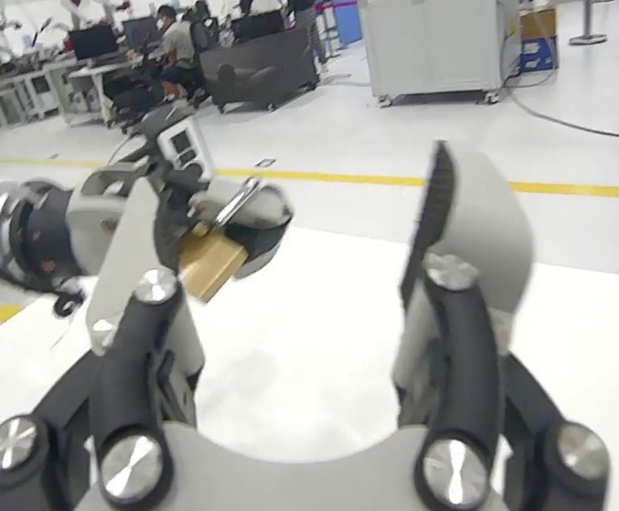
(1) camera to the point at x=54, y=431 distance pls
(in metres) Roughly is fine. Just the number.
Solution: 0.10
(2) From this vantage point, how far off is the point at x=127, y=258, in metres? Roughly is fine. Just the number.
Solution: 0.12
(3) Quick one: the point at x=118, y=376 nearer the lens than the point at x=422, y=299? (Y/N)
Solution: Y
(4) Distance of the point at x=124, y=310 from the lens, in metres? Roughly is fine. Just the number.
Solution: 0.11
(5) Looking at this photo, what's the depth of the point at x=166, y=317, in metres? Roughly is fine. Just the number.
Solution: 0.11
(6) How far is the point at x=495, y=299 from me, looking through this camera, in metres? Roughly is fine. Just the number.
Solution: 0.11
